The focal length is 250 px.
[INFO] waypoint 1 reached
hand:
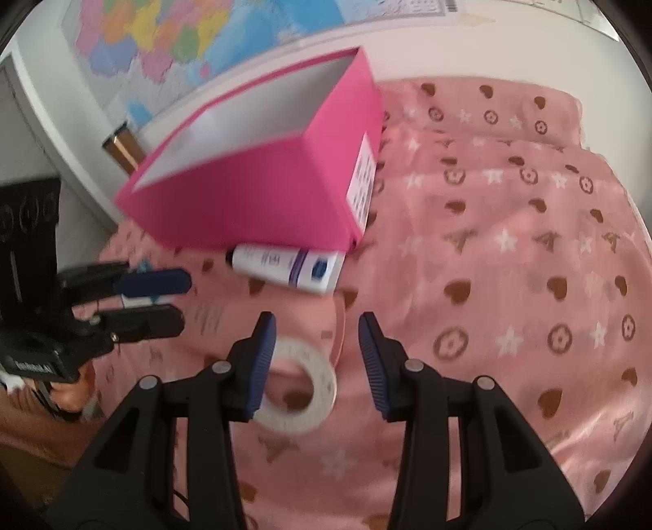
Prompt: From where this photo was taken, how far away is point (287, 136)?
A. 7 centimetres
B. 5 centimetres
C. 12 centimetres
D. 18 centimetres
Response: C.

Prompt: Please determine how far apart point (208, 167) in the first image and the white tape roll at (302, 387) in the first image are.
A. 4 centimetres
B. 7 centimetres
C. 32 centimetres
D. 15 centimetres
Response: D.

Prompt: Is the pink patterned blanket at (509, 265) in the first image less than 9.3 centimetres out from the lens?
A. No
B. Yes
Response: A.

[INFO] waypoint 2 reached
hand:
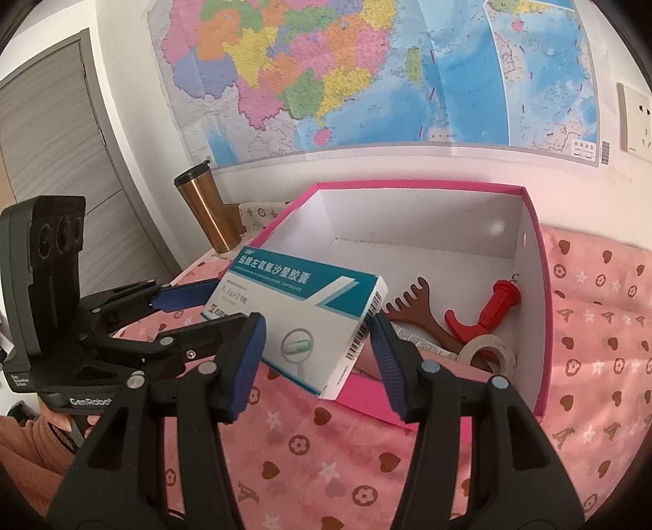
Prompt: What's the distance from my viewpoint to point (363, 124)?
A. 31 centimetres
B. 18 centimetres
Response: A.

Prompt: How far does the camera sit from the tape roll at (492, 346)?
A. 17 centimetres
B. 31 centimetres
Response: A.

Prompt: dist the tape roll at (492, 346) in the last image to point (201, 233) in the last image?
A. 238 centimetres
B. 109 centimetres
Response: B.

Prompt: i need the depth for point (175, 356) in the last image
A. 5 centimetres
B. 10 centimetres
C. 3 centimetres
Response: B.

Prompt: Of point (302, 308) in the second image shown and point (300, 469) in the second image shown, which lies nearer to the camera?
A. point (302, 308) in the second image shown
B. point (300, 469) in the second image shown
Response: A.

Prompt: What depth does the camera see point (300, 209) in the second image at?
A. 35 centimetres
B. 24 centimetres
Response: A.

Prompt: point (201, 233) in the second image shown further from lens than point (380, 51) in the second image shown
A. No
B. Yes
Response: B.

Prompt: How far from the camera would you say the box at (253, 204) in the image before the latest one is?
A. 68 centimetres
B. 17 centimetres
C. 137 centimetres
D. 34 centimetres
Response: B.

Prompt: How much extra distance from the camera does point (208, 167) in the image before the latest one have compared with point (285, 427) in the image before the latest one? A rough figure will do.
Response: 2 centimetres.

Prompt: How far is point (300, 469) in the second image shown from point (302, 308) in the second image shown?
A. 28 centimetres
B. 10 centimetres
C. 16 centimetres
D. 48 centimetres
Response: C.

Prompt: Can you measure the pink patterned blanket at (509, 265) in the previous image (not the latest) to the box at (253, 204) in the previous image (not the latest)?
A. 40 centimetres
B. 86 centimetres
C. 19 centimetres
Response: C.

